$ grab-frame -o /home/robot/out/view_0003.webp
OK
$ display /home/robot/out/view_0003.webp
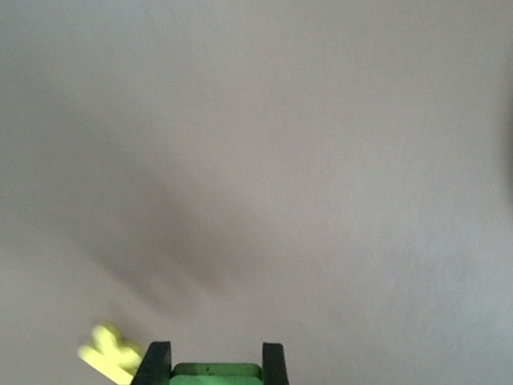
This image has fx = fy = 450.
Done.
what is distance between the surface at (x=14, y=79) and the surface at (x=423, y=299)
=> 0.222 m.
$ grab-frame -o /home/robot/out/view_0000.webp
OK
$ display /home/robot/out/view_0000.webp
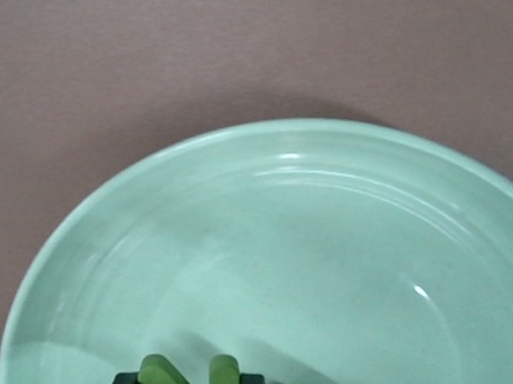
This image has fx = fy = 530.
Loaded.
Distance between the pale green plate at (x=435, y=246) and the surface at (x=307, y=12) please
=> 0.085 m.
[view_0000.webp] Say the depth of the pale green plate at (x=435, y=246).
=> 0.172 m.
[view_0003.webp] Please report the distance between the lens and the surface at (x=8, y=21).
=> 0.202 m.
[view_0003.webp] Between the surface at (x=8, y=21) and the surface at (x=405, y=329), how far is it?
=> 0.238 m.
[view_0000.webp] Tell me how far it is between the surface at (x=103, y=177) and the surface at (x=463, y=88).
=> 0.121 m.
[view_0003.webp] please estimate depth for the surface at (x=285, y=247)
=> 0.215 m.
